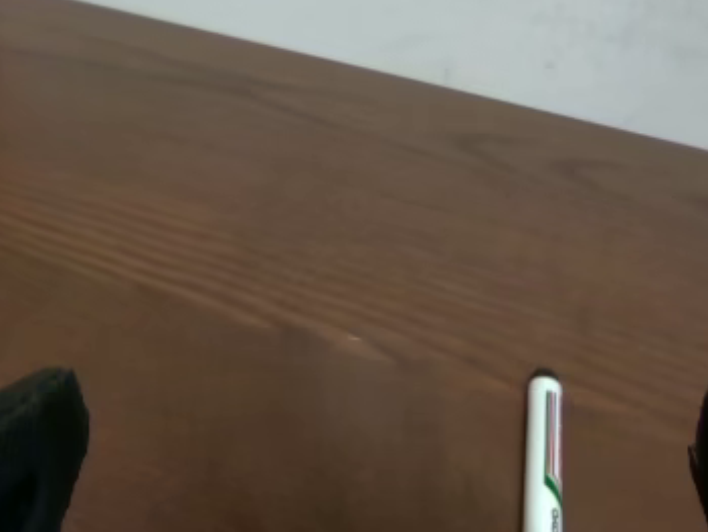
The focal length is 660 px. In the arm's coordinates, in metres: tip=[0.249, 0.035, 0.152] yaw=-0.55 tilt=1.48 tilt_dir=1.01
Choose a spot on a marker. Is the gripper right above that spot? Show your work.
Marker: at (545, 407)
Where the gripper would land: below the image
Offset right in the image: about 0.100 m
Offset up in the image: about 0.137 m
Image right, in the arm's axes = (cos(yaw), sin(yaw)) = (cos(-0.55), sin(-0.55)) = (0.853, -0.523)
Image up, in the arm's axes = (-sin(yaw), cos(yaw)) = (0.523, 0.853)
Move = offset right * image right + offset up * image up = 0.100 * (0.853, -0.523) + 0.137 * (0.523, 0.853) = (0.157, 0.065) m
Target = tip + move = (0.249, 0.035) + (0.157, 0.065) = (0.406, 0.100) m
Distance to move = sqrt(0.157^2 + 0.065^2) = 0.170 m
Lined up (within 0.02 m)? 0.170 >= 0.02, so no
